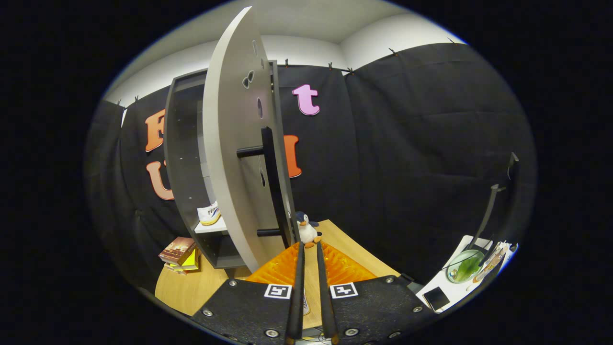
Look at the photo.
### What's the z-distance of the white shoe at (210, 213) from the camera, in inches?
16.6 inches

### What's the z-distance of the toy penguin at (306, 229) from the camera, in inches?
28.1 inches

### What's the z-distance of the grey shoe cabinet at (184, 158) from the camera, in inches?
16.3 inches

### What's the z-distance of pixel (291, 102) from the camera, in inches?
31.8 inches

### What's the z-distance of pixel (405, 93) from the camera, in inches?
24.9 inches

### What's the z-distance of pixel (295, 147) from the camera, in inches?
33.9 inches

